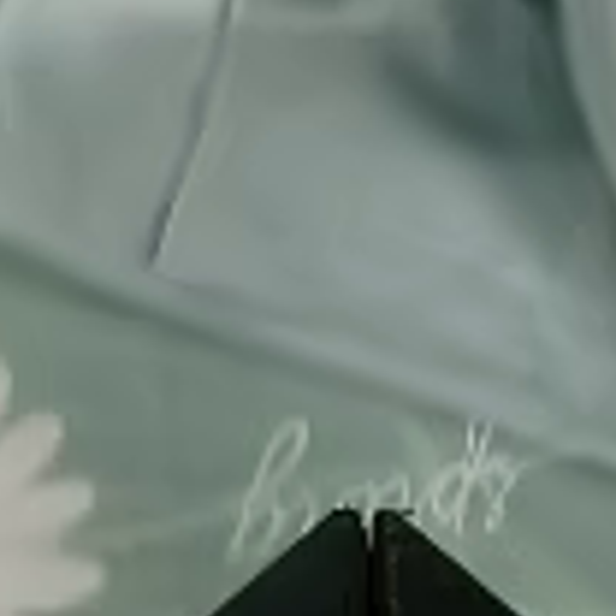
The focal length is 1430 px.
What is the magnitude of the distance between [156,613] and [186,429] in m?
0.047

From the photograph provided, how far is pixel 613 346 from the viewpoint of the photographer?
441 mm

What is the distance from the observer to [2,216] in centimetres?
35.4

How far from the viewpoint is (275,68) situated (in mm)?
395

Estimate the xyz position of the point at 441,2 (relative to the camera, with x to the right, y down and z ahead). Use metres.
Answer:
(0.040, -0.091, 0.425)

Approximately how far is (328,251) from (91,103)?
7.6 cm

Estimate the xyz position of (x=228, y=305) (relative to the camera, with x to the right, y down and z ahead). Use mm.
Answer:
(-21, -1, 379)

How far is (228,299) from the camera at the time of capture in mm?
380

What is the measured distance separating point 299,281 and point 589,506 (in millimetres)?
118

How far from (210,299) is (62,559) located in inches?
3.05

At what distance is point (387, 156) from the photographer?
0.409 metres

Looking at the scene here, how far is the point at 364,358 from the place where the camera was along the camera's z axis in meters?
0.397

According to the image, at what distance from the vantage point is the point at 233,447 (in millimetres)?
375

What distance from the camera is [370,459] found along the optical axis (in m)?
0.395

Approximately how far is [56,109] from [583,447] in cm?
18.6

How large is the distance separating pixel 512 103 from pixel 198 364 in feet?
0.435

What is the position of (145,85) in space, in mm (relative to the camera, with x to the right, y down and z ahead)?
(-42, -58, 376)

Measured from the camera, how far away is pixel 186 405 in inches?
14.59
